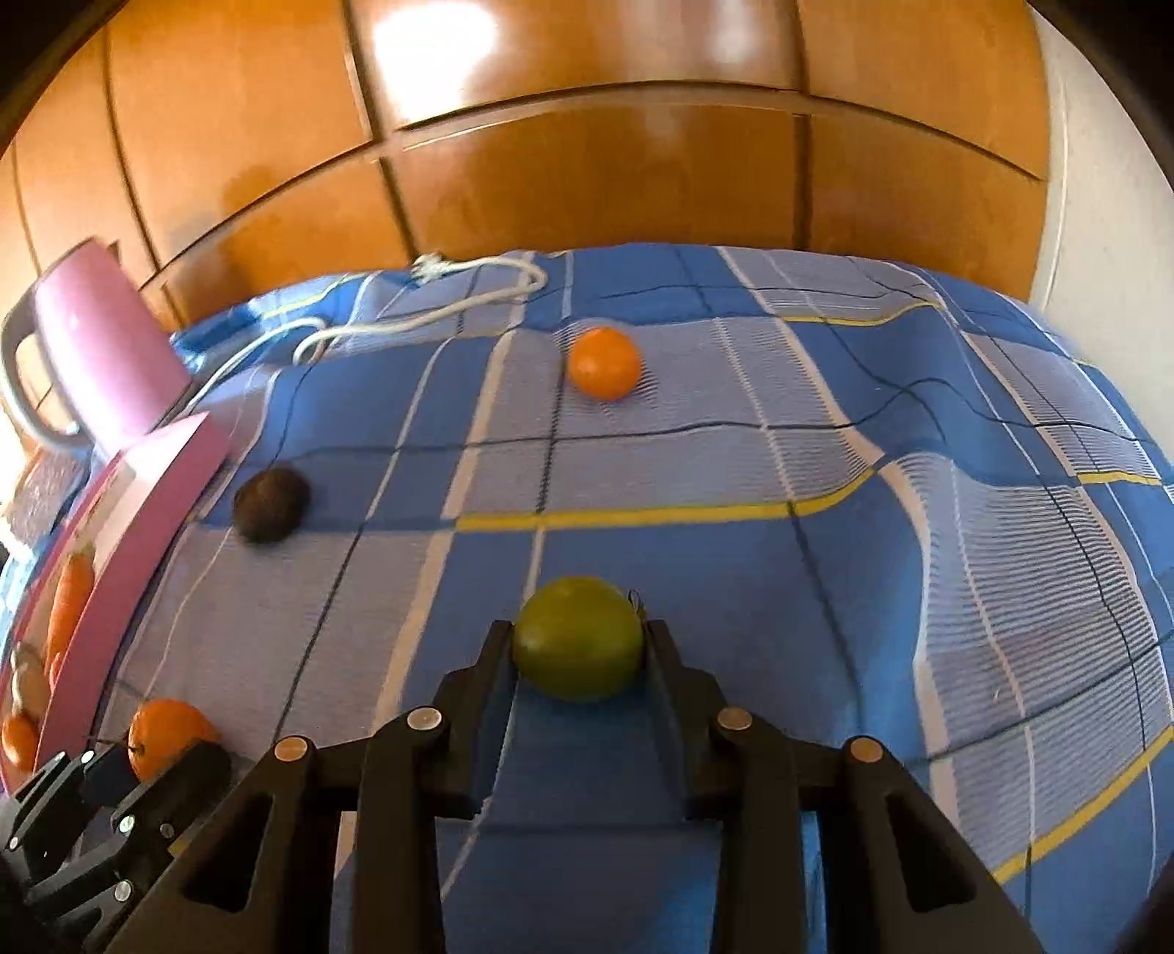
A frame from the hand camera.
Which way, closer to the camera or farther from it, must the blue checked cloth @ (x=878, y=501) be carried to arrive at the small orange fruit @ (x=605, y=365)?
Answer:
farther
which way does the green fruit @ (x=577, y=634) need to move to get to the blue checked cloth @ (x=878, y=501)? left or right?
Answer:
right
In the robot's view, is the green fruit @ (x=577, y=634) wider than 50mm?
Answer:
nope
